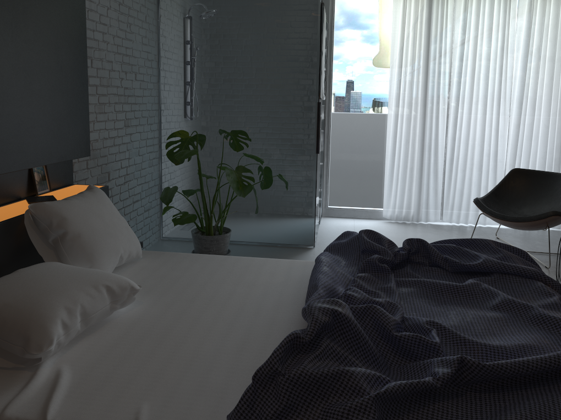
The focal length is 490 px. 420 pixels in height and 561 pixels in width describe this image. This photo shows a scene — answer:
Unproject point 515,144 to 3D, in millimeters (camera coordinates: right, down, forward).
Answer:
(2402, -672, 4928)

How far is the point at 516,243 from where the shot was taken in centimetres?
458

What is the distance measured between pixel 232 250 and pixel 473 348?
2830 millimetres

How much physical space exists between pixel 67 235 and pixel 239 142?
2290 millimetres

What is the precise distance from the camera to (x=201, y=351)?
1.67m

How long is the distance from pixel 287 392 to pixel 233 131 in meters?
2.64

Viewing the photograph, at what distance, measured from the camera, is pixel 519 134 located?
4.96 m

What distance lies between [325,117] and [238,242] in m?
1.75

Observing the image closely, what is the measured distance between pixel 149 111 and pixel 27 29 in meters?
1.88

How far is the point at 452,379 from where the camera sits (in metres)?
1.38

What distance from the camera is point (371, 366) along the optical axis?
1450 millimetres

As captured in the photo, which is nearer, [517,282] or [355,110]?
[517,282]

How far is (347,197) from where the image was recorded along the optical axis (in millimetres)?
5435

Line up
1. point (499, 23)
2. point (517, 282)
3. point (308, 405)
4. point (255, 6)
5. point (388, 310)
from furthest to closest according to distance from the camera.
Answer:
1. point (499, 23)
2. point (255, 6)
3. point (517, 282)
4. point (388, 310)
5. point (308, 405)

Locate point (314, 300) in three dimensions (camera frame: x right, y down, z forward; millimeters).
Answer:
(105, 281, 1549)

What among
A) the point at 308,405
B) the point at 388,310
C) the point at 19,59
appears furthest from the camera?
the point at 19,59

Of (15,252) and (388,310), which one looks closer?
(388,310)

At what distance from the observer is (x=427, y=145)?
5.09 meters

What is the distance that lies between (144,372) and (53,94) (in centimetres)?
154

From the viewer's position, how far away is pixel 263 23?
395 centimetres

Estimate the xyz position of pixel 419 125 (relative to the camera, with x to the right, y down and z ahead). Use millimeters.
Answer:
(1466, -897, 5076)

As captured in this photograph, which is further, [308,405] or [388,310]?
[388,310]

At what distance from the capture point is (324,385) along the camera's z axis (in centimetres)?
128
